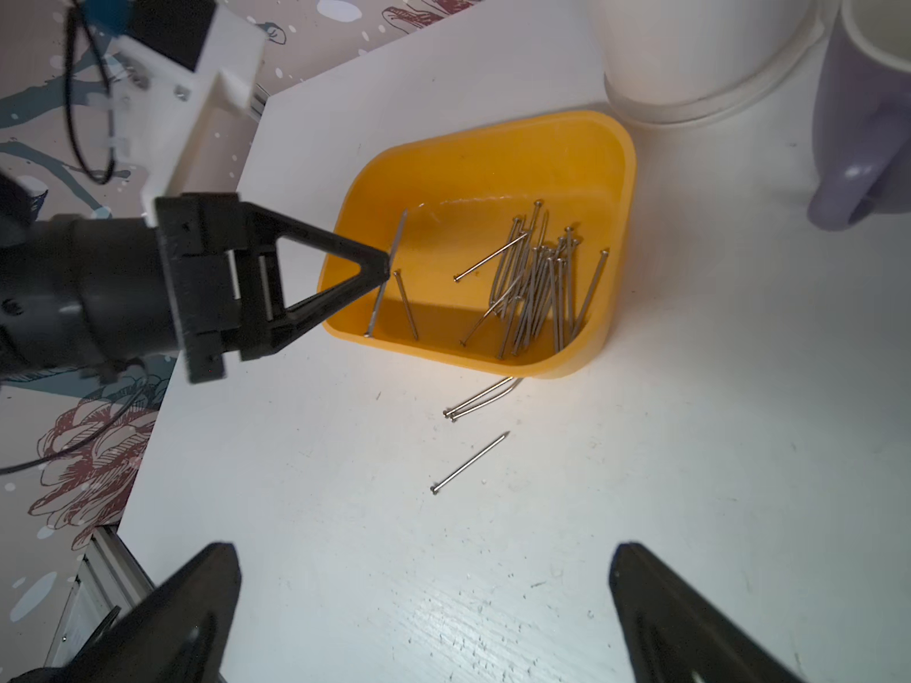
### Is the purple mug leftward or rightward of the gripper?
[1] right [2] left
1

### How far forward along the approach axis does the purple mug sit relative to the gripper's fingertips?
[1] 4 centimeters [2] 2 centimeters [3] 9 centimeters [4] 19 centimeters
3

### For alignment with the purple mug, how much vertical motion in the tool frame does the gripper need?
[1] 8 centimeters up [2] 8 centimeters down
1

